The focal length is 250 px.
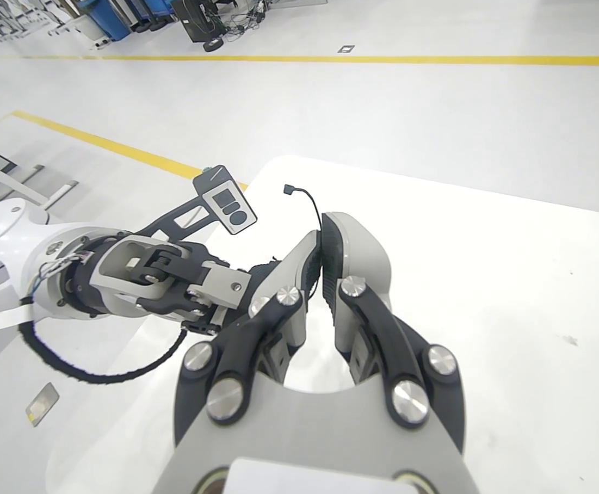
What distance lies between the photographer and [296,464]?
0.05 metres

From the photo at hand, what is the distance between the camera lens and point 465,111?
1.27 metres

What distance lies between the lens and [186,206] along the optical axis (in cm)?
23.2

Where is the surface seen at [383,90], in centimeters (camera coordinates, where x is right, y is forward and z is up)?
(60.0, 158.0, 111.7)

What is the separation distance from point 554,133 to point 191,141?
2333 millimetres

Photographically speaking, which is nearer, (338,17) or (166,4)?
(338,17)

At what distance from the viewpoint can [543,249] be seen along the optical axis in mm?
290

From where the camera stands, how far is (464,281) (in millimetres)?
303

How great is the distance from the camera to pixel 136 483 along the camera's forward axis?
1.051 feet

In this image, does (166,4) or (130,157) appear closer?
(130,157)

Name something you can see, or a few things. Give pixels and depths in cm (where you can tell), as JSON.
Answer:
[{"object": "zip tie", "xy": [313, 203]}, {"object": "blue bin", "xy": [105, 17], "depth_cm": 369.4}]

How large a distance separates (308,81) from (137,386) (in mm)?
2226

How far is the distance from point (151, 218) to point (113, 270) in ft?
5.57

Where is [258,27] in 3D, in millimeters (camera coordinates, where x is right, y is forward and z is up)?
(-484, 2766, 2664)

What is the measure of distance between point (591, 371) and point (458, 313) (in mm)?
124

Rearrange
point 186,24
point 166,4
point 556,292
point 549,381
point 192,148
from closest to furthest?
1. point 549,381
2. point 556,292
3. point 192,148
4. point 186,24
5. point 166,4

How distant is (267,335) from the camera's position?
7.9 centimetres

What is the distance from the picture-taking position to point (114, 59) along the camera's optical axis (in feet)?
11.57
